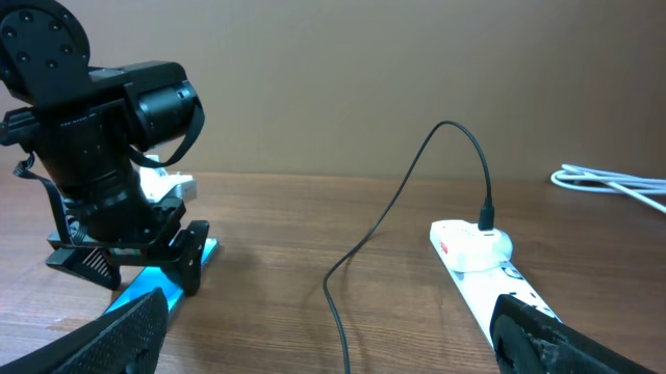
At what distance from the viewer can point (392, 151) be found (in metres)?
0.623

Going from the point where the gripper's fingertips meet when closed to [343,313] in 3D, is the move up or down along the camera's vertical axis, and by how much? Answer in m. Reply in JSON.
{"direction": "down", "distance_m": 0.093}

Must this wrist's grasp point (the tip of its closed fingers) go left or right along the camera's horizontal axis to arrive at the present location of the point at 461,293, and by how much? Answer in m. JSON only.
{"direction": "right", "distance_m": 0.141}

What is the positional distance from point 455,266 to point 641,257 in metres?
0.256

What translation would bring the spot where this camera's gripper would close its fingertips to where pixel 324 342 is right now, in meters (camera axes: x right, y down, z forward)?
(-0.005, 0.108, 0.212)

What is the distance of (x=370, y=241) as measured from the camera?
450 millimetres

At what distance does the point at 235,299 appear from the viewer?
1.170 feet

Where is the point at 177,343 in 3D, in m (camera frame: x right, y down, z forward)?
(-0.140, 0.145, 0.308)

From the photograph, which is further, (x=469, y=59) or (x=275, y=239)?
(x=469, y=59)

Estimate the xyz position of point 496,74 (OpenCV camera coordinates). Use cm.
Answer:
(27.2, -18.2, 54.6)

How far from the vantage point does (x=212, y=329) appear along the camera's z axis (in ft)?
1.055

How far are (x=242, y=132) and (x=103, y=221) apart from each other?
38.4cm

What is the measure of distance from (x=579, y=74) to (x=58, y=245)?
2.354ft

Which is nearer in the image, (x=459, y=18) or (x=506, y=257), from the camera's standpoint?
(x=506, y=257)

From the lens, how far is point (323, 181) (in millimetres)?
629

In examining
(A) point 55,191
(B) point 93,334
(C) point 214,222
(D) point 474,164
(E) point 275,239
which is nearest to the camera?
(B) point 93,334

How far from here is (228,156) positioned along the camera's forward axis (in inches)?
26.16

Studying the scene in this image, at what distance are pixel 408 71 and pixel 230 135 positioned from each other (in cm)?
34.5

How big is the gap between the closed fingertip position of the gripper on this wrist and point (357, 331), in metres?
0.245

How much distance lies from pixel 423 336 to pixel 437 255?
5.09 inches

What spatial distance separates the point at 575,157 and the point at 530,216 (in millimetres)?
189

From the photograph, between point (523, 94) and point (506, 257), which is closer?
point (506, 257)

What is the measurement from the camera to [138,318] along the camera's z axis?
81mm

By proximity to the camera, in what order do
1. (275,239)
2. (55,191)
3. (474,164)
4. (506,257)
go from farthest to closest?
(474,164) > (275,239) > (506,257) > (55,191)

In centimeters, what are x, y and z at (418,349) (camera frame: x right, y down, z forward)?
(7.9, 14.5, 29.7)

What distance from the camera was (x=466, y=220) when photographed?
492 mm

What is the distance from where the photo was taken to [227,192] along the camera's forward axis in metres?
0.591
